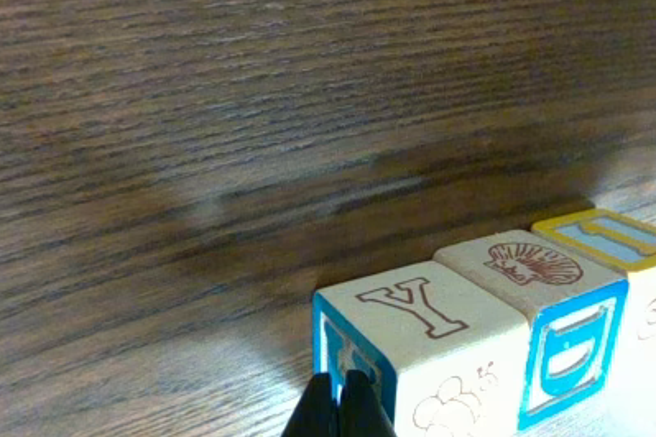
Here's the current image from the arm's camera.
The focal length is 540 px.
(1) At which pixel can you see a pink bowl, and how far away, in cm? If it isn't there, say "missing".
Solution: missing
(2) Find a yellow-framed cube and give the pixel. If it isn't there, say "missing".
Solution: 622,240
